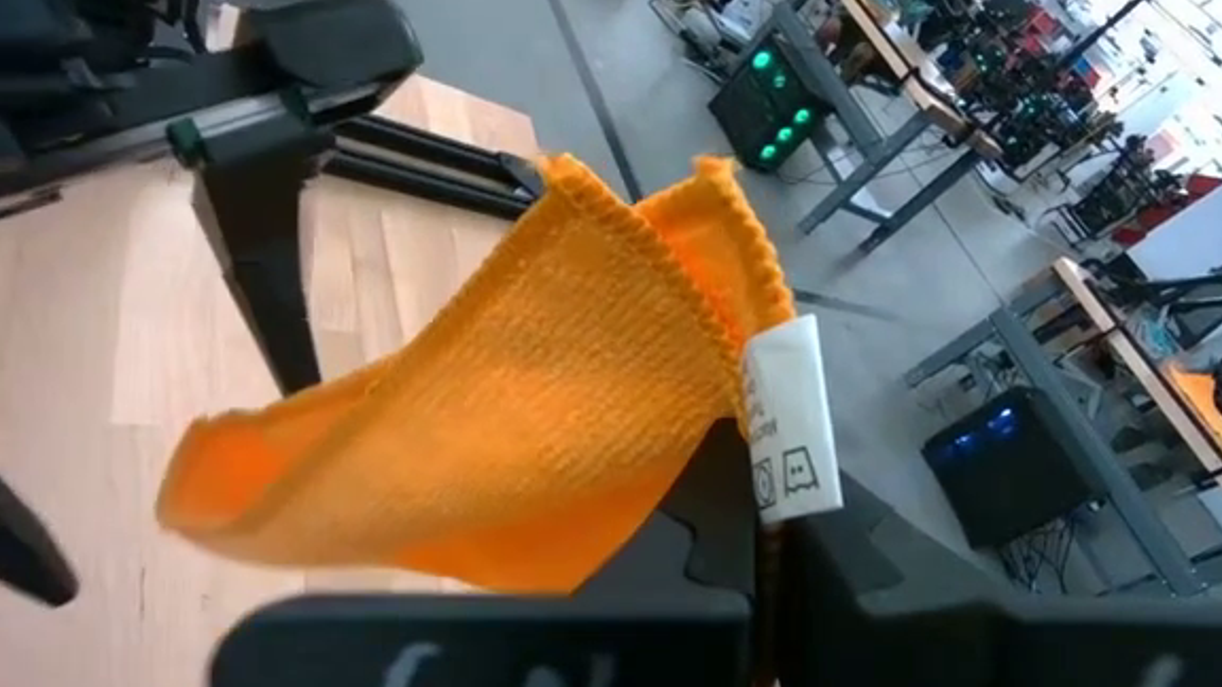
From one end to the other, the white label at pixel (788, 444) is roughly 2cm.
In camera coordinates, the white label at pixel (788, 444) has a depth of 8cm.
